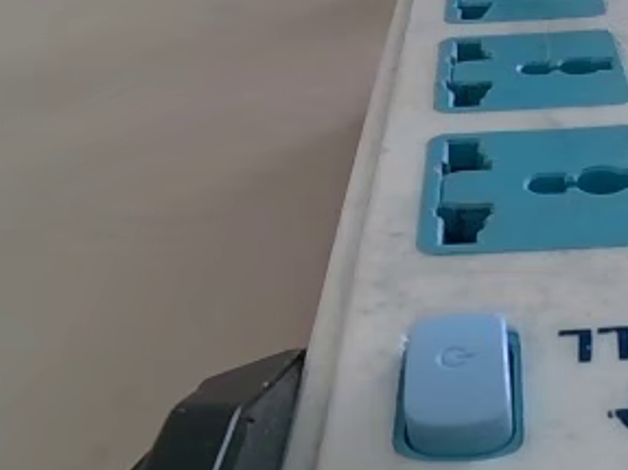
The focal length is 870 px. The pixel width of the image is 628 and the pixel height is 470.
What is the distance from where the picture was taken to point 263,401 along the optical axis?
85 millimetres

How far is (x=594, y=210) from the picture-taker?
0.113 metres

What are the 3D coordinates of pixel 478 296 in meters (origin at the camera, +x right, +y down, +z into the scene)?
(0.019, 0.007, 0.101)

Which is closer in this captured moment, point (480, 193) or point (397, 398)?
point (397, 398)

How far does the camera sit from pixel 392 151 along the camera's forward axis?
5.43 inches

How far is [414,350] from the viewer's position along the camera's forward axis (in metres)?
0.089

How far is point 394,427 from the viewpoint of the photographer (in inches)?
3.35

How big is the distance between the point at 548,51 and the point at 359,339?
0.087 m

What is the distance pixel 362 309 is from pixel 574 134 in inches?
2.03

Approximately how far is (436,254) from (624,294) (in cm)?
2.5

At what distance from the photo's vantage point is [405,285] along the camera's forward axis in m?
0.106

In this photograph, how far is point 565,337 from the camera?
3.62 inches

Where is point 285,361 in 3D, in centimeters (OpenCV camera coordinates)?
(-0.3, 1.4, 9.8)

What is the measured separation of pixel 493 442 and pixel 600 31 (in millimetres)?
113

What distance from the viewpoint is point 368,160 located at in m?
0.139

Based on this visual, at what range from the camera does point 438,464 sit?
3.14 inches

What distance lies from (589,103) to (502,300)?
0.057m

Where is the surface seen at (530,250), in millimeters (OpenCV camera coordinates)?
(27, 2, 108)

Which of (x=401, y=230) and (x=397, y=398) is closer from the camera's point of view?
(x=397, y=398)

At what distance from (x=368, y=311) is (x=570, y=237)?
0.028m
